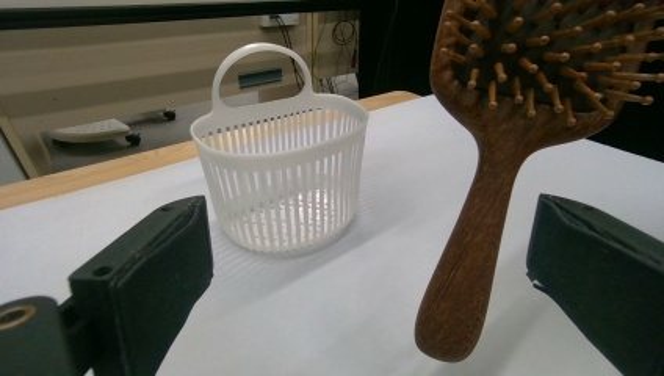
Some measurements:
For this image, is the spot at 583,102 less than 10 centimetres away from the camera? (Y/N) N
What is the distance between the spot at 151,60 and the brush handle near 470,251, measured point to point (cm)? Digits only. 135.9
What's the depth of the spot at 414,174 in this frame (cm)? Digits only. 37.7
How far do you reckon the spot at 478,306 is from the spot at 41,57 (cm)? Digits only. 136.6
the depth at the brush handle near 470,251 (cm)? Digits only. 14.9
